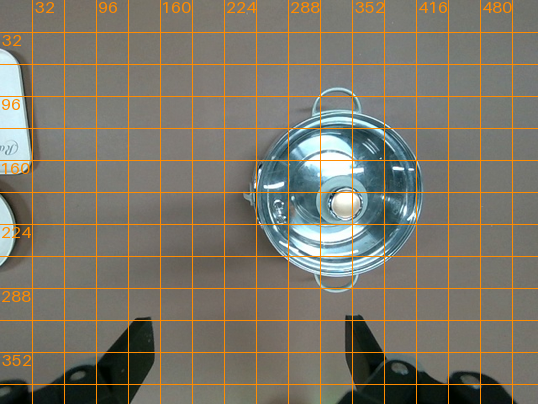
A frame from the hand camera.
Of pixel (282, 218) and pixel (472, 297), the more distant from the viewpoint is pixel (472, 297).
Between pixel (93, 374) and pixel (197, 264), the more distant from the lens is pixel (197, 264).
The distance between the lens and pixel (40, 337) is 66.8 centimetres.
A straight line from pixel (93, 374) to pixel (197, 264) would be 53.9 centimetres long.
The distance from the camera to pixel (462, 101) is 57.0 centimetres.
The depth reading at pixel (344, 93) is 57.6 centimetres.
